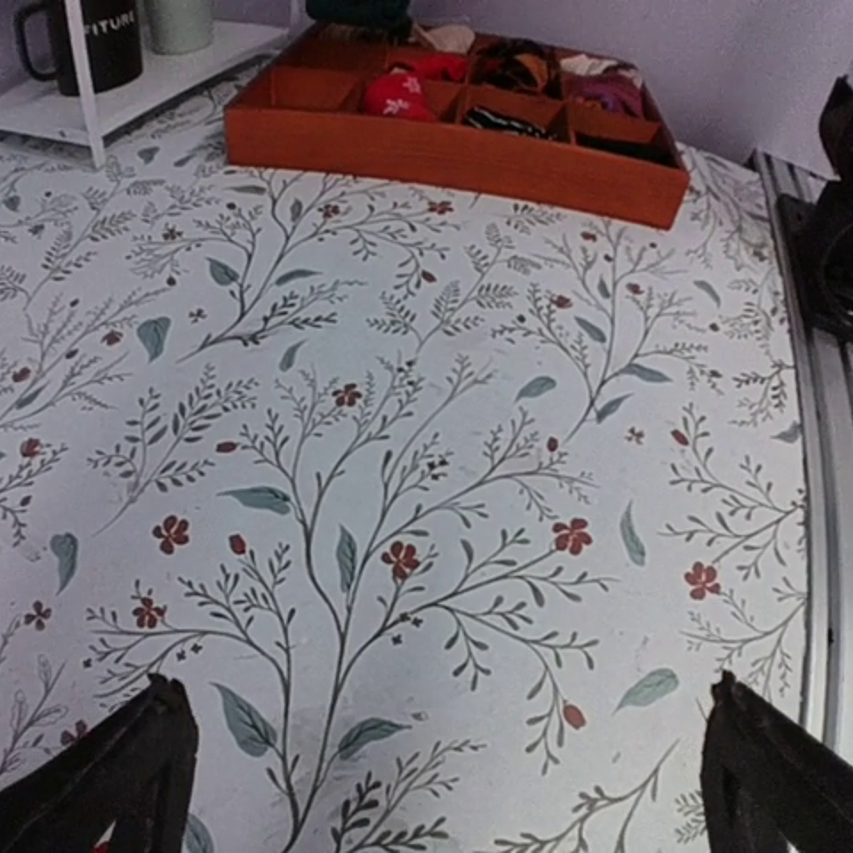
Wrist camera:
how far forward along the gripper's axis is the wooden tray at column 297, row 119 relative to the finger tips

About 367 millimetres.

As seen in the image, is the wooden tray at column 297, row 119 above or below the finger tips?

Above.

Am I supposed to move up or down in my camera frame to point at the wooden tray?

Up.

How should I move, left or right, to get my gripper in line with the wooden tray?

Left.

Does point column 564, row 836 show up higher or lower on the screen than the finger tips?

Lower.

